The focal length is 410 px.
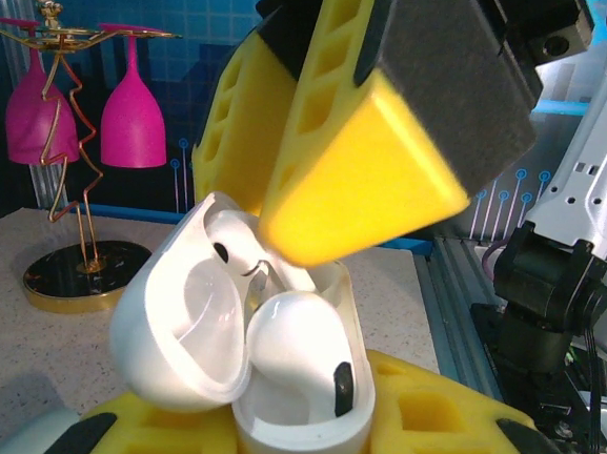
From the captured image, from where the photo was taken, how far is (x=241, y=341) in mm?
61

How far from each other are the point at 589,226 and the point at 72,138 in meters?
0.586

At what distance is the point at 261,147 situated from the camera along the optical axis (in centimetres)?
11.7

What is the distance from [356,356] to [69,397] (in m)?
0.393

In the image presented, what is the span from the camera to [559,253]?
35.8cm

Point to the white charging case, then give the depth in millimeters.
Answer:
(302, 421), 56 millimeters

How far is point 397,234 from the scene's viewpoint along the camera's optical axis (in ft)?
0.276

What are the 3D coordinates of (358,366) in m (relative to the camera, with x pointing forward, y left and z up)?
(0.062, -0.008, -0.021)

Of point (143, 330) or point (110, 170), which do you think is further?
point (110, 170)

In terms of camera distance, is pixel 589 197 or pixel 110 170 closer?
pixel 589 197

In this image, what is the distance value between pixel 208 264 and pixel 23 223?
2.504ft

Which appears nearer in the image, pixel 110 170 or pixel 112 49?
pixel 112 49

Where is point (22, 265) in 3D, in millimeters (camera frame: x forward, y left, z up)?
(559, 390, -53)

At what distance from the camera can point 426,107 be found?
0.242 feet

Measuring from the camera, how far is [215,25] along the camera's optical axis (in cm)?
63.8

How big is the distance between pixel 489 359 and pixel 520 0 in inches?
16.22

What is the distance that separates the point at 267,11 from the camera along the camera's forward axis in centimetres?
13.4

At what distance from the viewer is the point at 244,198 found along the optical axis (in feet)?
0.370
